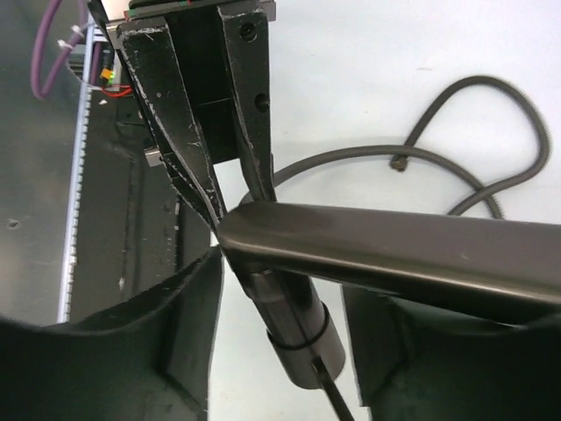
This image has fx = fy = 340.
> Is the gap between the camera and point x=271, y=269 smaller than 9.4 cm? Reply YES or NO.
NO.
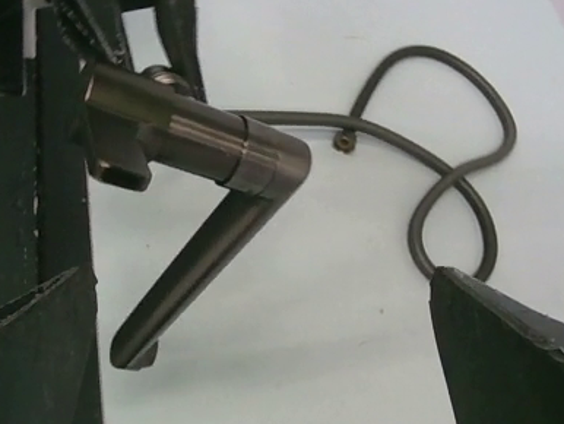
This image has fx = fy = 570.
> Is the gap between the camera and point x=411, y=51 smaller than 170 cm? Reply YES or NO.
YES.
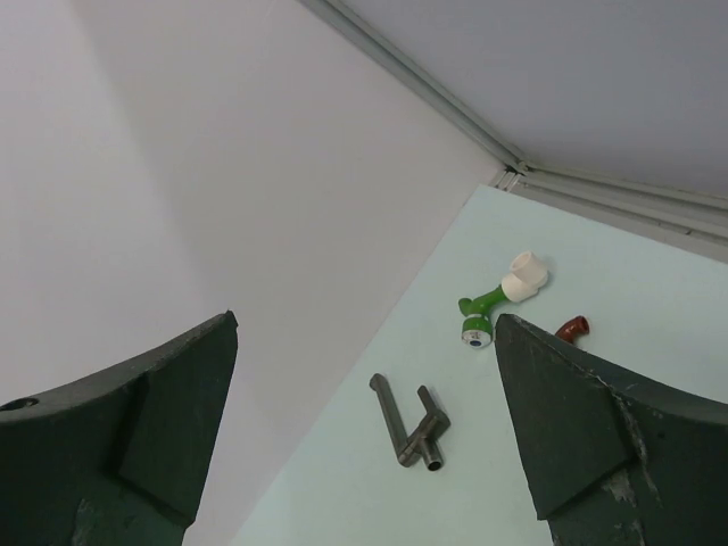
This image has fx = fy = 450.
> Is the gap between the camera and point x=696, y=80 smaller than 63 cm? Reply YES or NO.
YES.
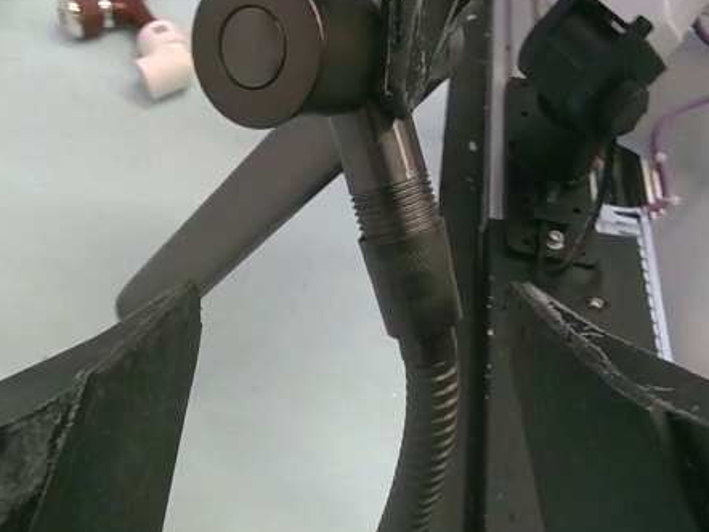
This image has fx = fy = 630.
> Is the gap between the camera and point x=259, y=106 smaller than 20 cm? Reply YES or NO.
YES.
